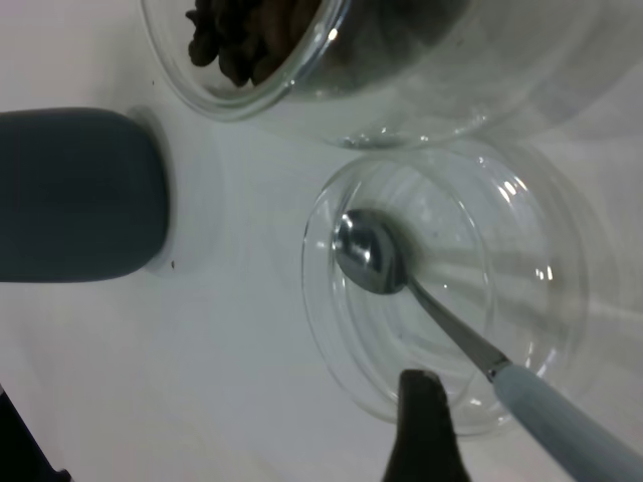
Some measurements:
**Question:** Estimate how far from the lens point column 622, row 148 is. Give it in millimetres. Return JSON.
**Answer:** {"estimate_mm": 137}

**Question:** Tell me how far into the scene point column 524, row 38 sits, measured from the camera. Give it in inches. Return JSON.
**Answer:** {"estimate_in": 6.0}

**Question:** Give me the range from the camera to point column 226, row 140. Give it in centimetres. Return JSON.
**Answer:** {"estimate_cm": 27.3}

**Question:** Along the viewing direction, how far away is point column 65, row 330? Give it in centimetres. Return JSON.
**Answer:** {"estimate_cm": 51.6}

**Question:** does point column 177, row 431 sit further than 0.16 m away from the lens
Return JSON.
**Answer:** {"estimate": true}

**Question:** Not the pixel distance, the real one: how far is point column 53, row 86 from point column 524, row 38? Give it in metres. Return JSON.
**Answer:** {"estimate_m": 0.411}

